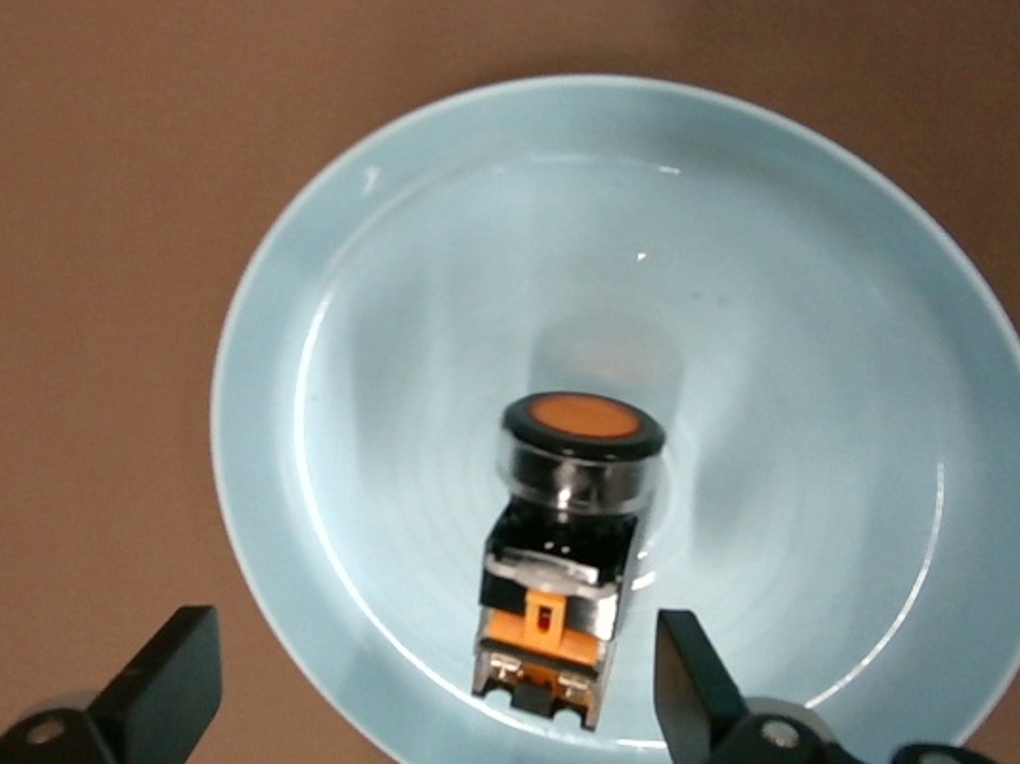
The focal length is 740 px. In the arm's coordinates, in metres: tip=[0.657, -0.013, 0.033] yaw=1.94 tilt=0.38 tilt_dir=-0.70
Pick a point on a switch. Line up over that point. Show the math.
Switch: at (572, 537)
Where the gripper would land: (485, 576)
Error right in the image: about 0.028 m
Error up in the image: about 0.029 m
Image right, in the arm's axes = (cos(yaw), sin(yaw)) = (cos(1.94), sin(1.94)) = (-0.361, 0.933)
Image up, in the arm's axes = (-sin(yaw), cos(yaw)) = (-0.933, -0.361)
Move = error right * image right + error up * image up = 0.028 * (-0.361, 0.933) + 0.029 * (-0.933, -0.361) = (-0.037, 0.016) m
New position = tip + move = (0.657, -0.013) + (-0.037, 0.016) = (0.620, 0.003) m
Length of the move = sqrt((-0.037)^2 + 0.016^2) = 0.040 m
Lined up already (within 0.02 m)? 0.040 >= 0.02, so no
